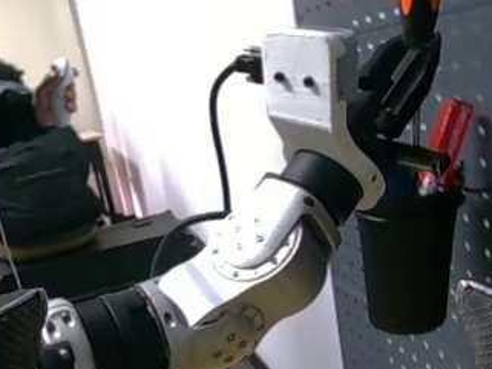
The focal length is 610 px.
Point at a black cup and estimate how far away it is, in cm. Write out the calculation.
Location: (408, 231)
Edge pixels: (363, 270), (451, 260)
Span in pixels = √((451 − 363)² + (270 − 260)²) = 89 px
True span ≈ 6.5 cm
Depth = focal length × true span / span in pixels = 610 × 6.5 / 89 = 44.6 cm
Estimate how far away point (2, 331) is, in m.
0.08
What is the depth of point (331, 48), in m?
0.30
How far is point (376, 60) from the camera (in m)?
0.36
